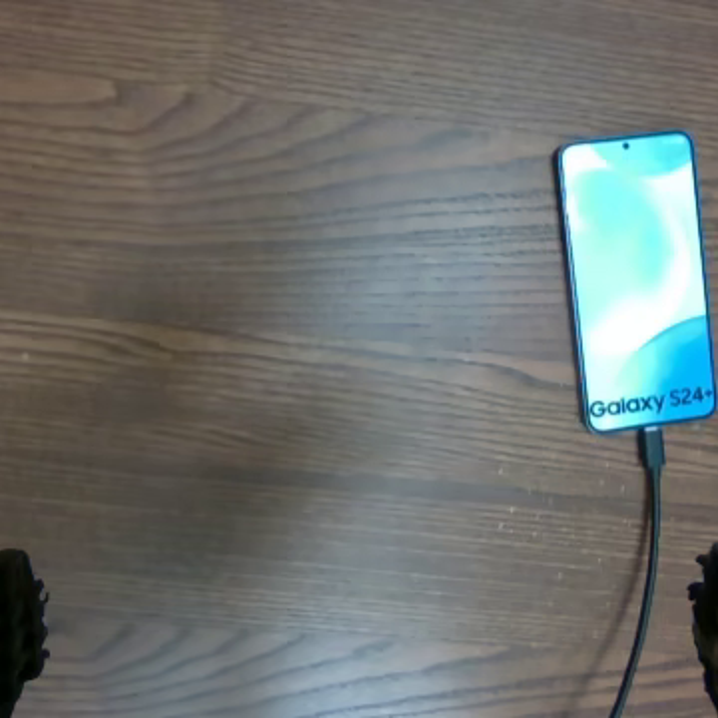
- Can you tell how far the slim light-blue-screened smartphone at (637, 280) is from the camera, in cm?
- Roughly 34.8 cm from the viewpoint.
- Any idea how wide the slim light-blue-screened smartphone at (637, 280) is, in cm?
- Around 7.3 cm across.
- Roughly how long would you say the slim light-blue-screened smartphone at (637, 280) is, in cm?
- Estimated 15.5 cm.
